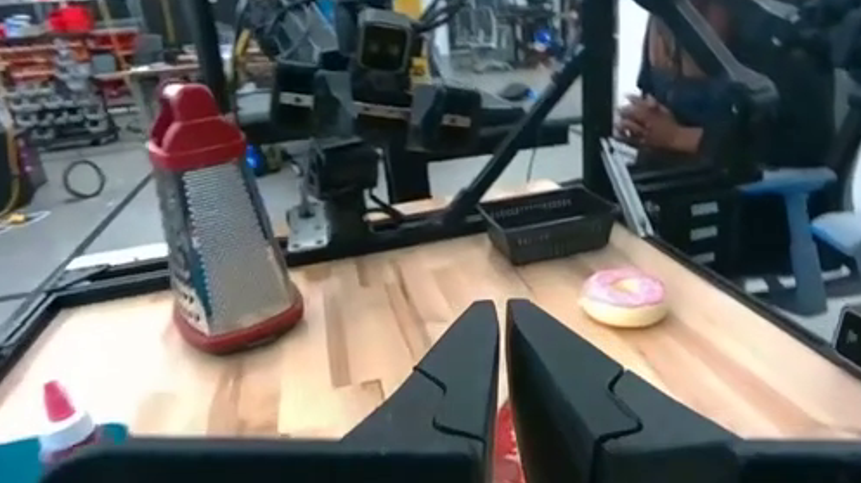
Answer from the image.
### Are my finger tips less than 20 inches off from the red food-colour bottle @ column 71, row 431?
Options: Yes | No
Yes

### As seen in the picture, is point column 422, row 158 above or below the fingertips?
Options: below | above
above

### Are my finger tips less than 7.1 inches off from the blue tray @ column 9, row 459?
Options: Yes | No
No

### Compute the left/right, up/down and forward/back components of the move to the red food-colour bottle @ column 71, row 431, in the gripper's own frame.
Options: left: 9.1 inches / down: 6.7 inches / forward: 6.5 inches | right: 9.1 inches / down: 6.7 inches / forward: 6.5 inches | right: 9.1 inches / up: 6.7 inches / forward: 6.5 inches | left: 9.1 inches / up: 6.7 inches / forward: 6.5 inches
left: 9.1 inches / down: 6.7 inches / forward: 6.5 inches

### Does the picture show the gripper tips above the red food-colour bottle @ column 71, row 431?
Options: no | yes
yes

